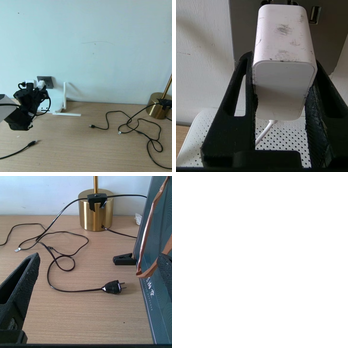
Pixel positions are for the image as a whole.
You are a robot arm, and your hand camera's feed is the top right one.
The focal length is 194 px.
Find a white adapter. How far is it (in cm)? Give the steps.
Location: (285, 61)
Edges: (252, 65), (315, 63)
Size in the image = sqrt((315 - 252)^2 + (65 - 63)^2) = 63 px
Physical size: about 2.9 cm
Distance from the camera = focal length * physical size / size in the image = 194 * 2.9 / 63 = 8.9 cm
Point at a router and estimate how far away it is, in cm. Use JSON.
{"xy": [189, 141], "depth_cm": 19.1}
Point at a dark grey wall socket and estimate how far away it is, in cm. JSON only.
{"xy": [338, 16], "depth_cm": 12.5}
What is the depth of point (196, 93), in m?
0.203
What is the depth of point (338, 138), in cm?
6.9
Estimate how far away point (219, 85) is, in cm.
19.1
